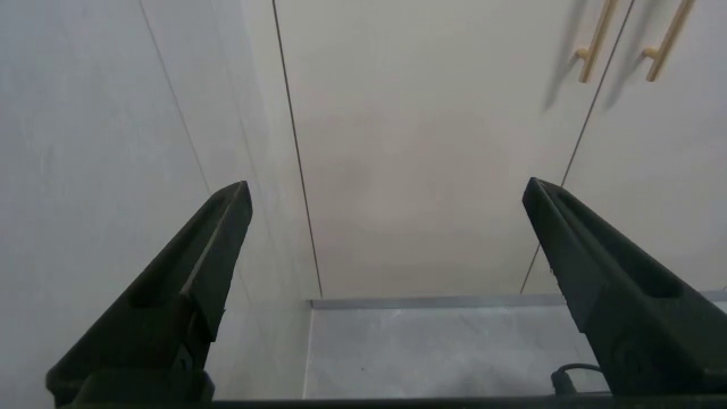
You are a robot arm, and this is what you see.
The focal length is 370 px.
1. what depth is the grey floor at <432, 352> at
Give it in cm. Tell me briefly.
74.9 cm from the camera.
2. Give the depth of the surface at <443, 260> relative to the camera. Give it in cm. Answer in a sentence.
It's about 68.0 cm away.
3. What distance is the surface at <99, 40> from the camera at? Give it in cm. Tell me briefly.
About 17.0 cm.
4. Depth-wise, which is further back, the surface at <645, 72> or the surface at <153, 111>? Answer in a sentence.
The surface at <645, 72> is more distant.
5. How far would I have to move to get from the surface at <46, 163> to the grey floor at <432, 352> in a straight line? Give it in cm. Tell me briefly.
About 73.2 cm.
